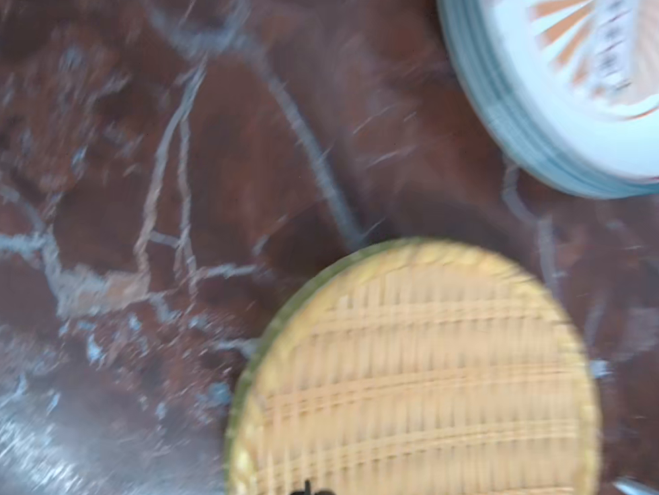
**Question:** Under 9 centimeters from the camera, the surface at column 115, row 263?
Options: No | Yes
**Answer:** No

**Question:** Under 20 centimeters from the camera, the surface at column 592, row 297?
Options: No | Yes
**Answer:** No

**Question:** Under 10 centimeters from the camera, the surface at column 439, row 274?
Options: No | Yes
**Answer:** No

